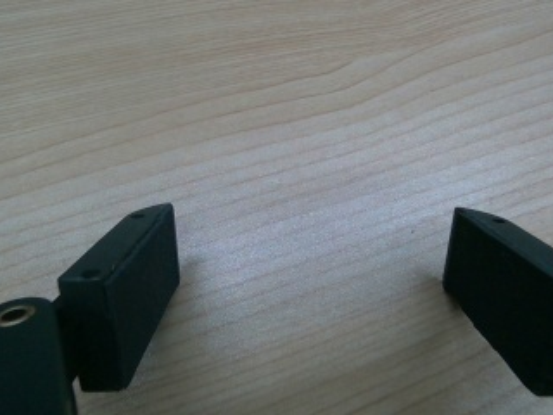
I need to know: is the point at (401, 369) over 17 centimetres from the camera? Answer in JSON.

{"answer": false}

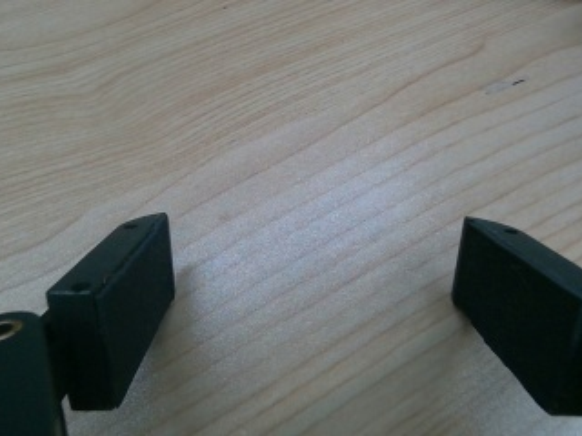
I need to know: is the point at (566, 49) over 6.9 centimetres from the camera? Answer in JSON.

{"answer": true}

